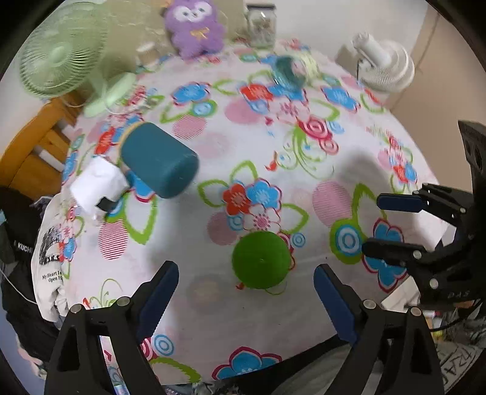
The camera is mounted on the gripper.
Looking at the green cup near x=260, y=258, how wide is it? Tell me briefly.

1.9 inches wide.

Depth of the green cup near x=260, y=258 from the viewer? Tell me briefly.

Maybe 5.8 inches.

What's the depth to the teal cup near x=159, y=159? Tell me briefly.

About 7.0 inches.

